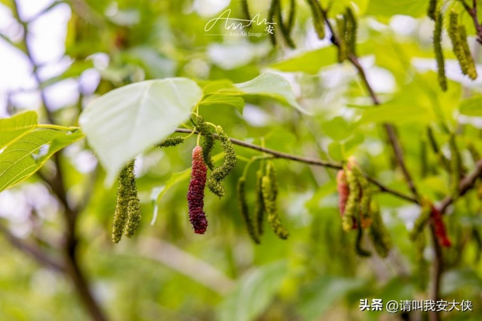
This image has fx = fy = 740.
* **closest between the brown twig at pixel (310,163) and the dark red mulberry fruit at pixel (197,192):** The dark red mulberry fruit.
* **depth reading for the hanging fruit cluster at pixel (360,210):** 79.4 cm.
* **the unripe green mulberry at pixel (126,204) / the large green leaf at pixel (137,119) distance:** 13.1 cm.
